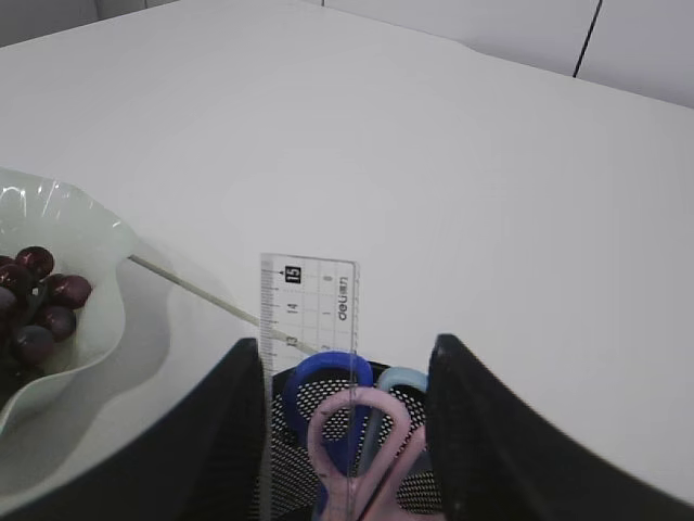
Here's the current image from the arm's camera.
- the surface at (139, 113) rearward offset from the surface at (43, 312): 253 millimetres
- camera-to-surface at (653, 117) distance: 615 millimetres
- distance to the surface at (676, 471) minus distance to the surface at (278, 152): -220 millimetres
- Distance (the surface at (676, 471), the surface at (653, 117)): 470 millimetres
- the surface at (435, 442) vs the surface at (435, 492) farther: the surface at (435, 492)
